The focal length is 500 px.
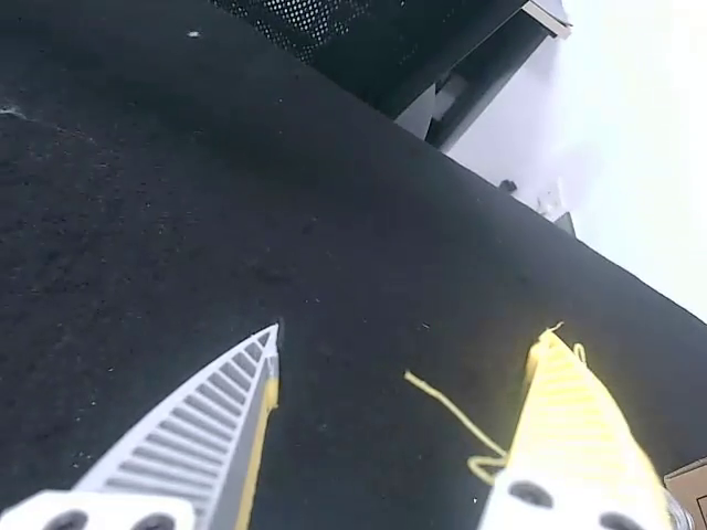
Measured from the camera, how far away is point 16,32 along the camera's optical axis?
26.1 centimetres

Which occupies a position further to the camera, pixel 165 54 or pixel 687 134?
pixel 687 134

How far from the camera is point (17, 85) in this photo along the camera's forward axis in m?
0.24

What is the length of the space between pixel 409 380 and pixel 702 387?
0.30 metres

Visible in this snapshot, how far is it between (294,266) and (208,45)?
0.595 ft

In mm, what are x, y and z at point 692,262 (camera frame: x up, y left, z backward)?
(-6, -684, -975)

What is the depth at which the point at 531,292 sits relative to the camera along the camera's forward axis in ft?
1.18

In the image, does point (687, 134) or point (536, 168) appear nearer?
point (687, 134)

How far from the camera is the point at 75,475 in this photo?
0.16 m

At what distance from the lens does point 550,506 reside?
7.2 cm

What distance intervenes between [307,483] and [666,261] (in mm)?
1086

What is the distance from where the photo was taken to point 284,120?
0.33 m

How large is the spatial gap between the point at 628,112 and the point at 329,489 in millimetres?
1508

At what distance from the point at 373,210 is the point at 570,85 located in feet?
4.99

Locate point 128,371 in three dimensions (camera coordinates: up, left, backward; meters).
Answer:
(-0.041, 0.077, -0.184)

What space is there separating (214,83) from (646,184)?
119.0cm

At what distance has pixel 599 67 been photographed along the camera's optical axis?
151.0 cm

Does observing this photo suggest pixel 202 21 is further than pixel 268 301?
Yes

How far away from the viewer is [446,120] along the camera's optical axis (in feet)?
5.97

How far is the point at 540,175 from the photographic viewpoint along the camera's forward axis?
171.9 centimetres

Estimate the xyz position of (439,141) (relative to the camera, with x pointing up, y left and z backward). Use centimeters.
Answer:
(43.5, -36.7, -185.8)

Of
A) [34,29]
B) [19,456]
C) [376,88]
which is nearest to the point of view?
[19,456]

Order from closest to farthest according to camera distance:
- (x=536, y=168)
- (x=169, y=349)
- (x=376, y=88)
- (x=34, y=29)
(x=169, y=349)
(x=34, y=29)
(x=376, y=88)
(x=536, y=168)
